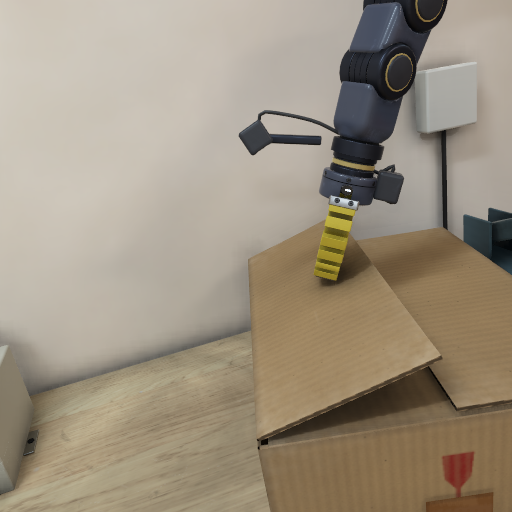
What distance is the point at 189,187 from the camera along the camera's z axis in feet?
2.023

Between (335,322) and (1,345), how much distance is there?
46.4cm

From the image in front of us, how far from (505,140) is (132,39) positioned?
0.586m

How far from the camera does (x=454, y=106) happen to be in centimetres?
66.2

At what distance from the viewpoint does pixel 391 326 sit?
0.341 m

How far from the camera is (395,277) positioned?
49.7cm

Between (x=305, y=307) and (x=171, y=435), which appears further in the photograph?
(x=171, y=435)

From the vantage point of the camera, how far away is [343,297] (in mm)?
410

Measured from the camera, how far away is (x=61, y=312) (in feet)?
2.022

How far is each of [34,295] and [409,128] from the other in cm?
57.7

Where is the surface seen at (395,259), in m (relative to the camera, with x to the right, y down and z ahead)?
(0.164, 0.004, 0.541)

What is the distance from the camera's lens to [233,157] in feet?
2.040

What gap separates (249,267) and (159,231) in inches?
5.29

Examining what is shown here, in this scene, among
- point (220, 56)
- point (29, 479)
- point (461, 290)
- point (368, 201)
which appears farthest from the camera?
point (220, 56)

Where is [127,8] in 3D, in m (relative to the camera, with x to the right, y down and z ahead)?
(-0.149, -0.288, 0.535)

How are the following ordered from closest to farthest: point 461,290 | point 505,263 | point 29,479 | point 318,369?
1. point 318,369
2. point 461,290
3. point 29,479
4. point 505,263

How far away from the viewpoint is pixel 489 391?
12.29 inches

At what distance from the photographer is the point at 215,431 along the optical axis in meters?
0.507

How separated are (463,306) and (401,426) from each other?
6.41 inches

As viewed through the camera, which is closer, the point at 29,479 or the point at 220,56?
the point at 29,479

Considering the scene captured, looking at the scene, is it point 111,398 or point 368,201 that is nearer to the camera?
point 368,201

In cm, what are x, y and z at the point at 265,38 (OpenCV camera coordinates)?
(1.2, -27.8, 58.8)

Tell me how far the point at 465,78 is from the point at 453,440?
21.13 inches
